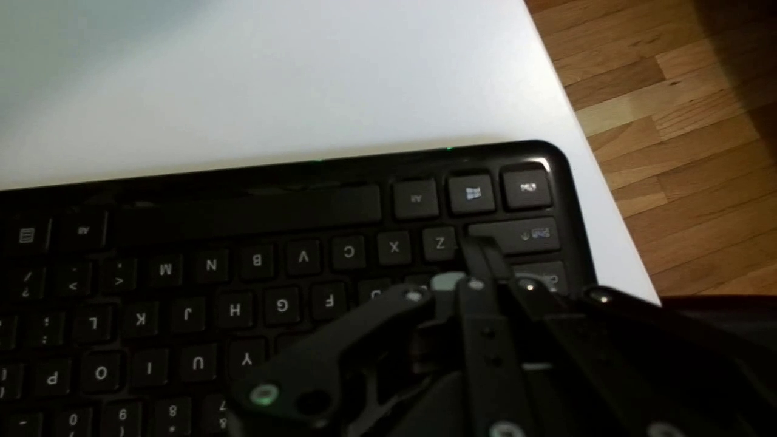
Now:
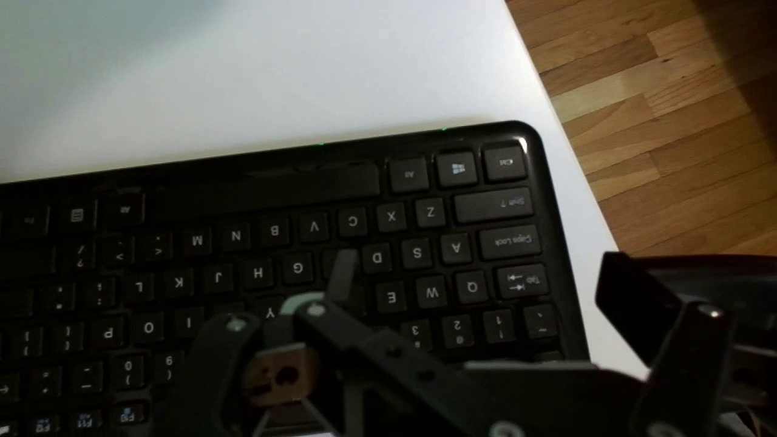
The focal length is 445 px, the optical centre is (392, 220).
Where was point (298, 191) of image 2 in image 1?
[286, 214]
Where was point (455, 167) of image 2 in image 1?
[470, 192]
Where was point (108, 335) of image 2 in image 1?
[51, 381]
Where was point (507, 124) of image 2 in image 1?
[529, 143]
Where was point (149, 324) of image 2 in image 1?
[102, 369]
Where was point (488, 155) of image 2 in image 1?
[508, 179]
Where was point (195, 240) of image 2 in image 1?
[163, 269]
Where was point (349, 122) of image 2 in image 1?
[348, 136]
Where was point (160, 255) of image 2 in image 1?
[121, 285]
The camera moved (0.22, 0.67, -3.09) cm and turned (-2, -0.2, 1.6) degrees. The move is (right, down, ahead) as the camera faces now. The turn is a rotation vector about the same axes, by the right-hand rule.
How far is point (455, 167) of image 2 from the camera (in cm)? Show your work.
Match in image 1: (470, 192)
Lens distortion: small
Corrected for the turn = (470, 192) rotated by (2, 0.2, -1.6) degrees = (471, 174)
Disparity in x = 471 - 455 = 16 px
Pixels from centre = 471 - 392 = 79 px
Depth = (focal length * move right - pixels from centre * move ahead) / disparity = (445 * 0.22 - 79 * (-3.09)) / 16 = (97.9 - (-244.11)) / 16 = 342.01 / 16 = 21.4 cm
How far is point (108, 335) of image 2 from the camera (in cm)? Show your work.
Match in image 1: (51, 381)
Lens distortion: small
Corrected for the turn = (51, 381) rotated by (2, 0.2, -1.6) degrees = (62, 372)
Disparity in x = 62 - 108 = -46 px
Pixels from centre = 62 - 392 = -330 px
Depth = (focal length * move right - pixels from centre * move ahead) / disparity = (445 * 0.22 - (-330) * (-3.09)) / (-46) = (97.9 - 1019.7) / (-46) = -921.8 / (-46) = 20.0 cm
